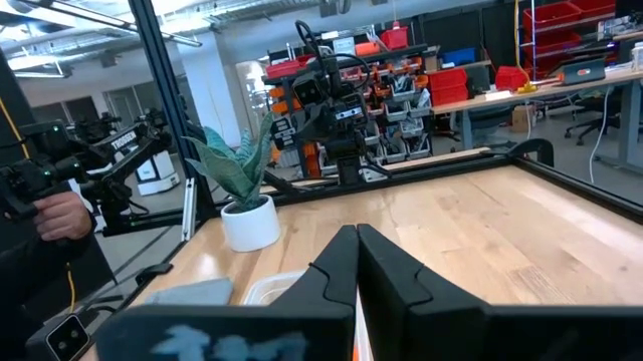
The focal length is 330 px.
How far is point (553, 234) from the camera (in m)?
0.44
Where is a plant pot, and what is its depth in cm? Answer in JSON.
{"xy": [253, 230], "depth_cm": 56.8}
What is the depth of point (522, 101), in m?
2.17
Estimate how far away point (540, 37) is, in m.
3.28
